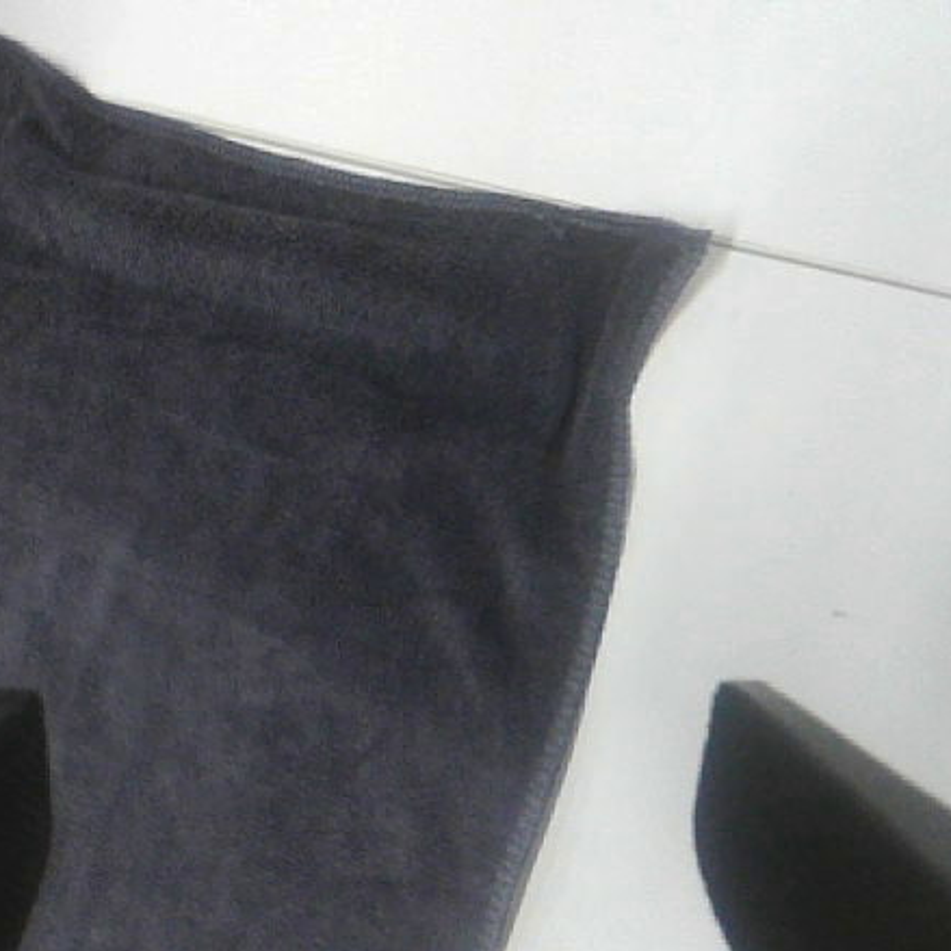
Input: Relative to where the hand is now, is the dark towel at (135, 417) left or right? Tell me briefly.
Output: Aligning the TCP with the dark towel at (135, 417) requires a shift to the left.
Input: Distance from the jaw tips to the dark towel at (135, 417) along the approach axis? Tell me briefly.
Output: To be level with the dark towel at (135, 417), the gripper must still advance 226 millimetres.
